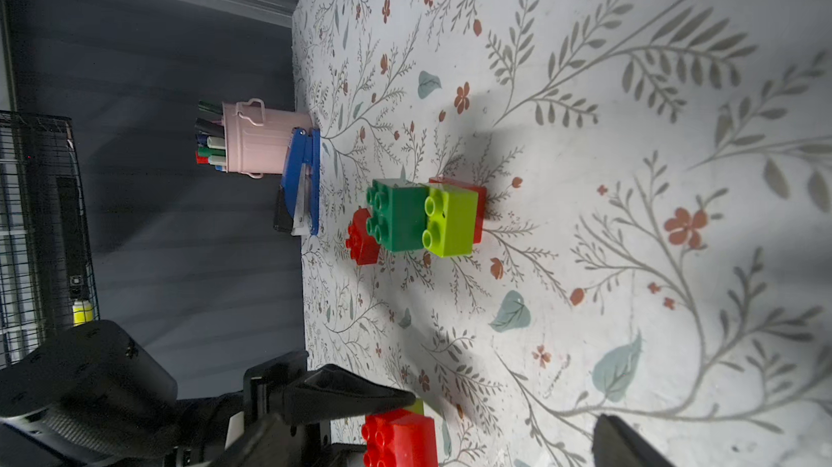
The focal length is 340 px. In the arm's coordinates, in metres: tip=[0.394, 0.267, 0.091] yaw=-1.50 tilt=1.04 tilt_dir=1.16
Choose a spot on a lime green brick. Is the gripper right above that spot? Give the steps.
Lime green brick: at (450, 202)
Where the gripper would land: (612, 368)
Offset right in the picture ≈ -0.063 m
Offset up in the picture ≈ 0.065 m
Picture right, in the arm's axes = (cos(yaw), sin(yaw)) = (cos(-1.50), sin(-1.50)) = (0.071, -0.997)
Picture up, in the arm's axes = (-sin(yaw), cos(yaw)) = (0.997, 0.071)
Move = offset right · picture right + offset up · picture up = -0.063 · (0.071, -0.997) + 0.065 · (0.997, 0.071) = (0.060, 0.067) m
Goal = tip + move = (0.394, 0.267) + (0.060, 0.067) = (0.454, 0.334) m
Length of the move = √(0.060² + 0.067²) = 0.090 m
Lined up (within 0.02 m)? 0.090 ≥ 0.02, so no
